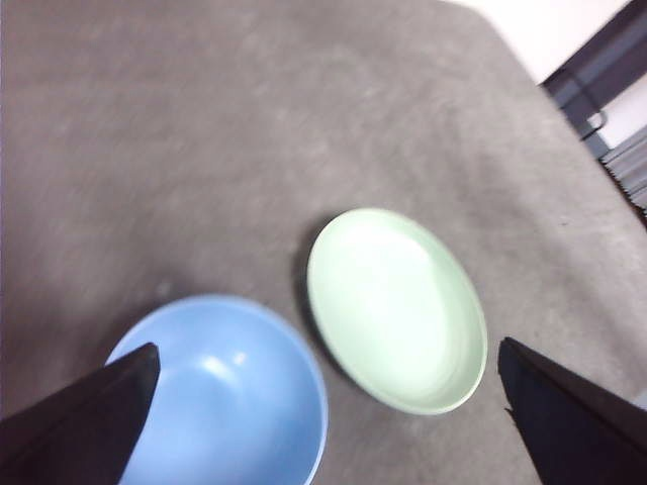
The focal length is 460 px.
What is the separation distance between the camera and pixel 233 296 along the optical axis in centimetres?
36.8

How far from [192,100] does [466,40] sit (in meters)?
0.665

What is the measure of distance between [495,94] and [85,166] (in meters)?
0.728

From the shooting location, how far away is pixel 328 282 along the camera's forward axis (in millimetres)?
413

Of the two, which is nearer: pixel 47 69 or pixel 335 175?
pixel 47 69

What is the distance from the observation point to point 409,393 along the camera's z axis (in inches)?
15.79

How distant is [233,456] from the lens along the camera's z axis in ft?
0.998

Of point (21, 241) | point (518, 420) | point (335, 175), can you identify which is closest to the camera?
point (518, 420)

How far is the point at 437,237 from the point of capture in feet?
1.791

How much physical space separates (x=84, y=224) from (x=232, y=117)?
0.629 feet

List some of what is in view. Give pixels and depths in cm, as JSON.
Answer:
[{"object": "bowl", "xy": [226, 395], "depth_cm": 32.3}, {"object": "plate", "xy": [394, 309], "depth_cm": 44.0}]

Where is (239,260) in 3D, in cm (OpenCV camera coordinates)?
(-7.8, 1.4, 38.6)

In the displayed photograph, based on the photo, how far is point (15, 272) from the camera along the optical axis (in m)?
0.297

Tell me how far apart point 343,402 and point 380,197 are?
24.5 cm

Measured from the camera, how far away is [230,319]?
322 millimetres

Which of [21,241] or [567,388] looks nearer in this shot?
[567,388]

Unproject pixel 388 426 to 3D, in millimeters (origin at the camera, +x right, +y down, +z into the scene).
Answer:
(47, 152, 380)

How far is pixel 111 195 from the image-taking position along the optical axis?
357 mm
